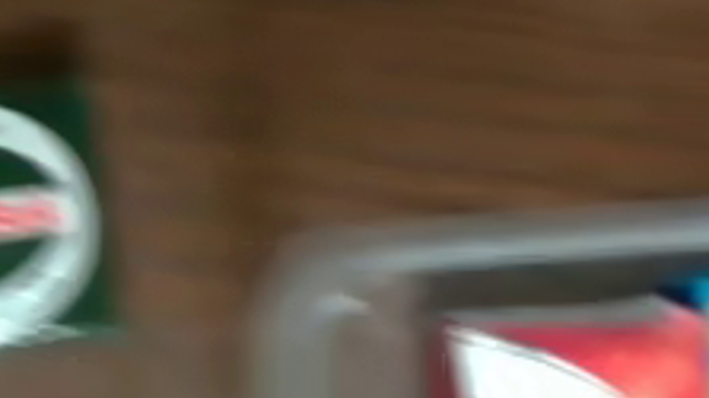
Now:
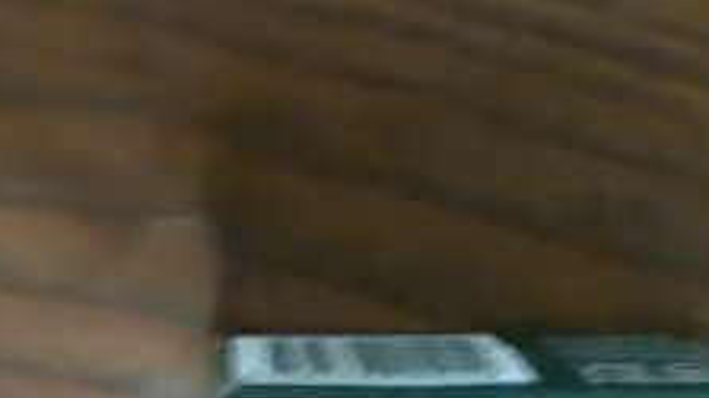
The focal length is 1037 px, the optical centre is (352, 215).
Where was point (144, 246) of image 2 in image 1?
out of view
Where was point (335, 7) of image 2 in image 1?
out of view
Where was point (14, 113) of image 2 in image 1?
out of view
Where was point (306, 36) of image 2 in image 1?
out of view
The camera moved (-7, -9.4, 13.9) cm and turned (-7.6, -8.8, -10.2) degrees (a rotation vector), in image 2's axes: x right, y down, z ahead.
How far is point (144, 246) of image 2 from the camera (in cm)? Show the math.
Match in image 1: out of view, so can't triangulate
Depth ≈ 12.4 cm
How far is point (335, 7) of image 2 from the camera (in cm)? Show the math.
Match in image 1: out of view, so can't triangulate
Depth ≈ 12.4 cm
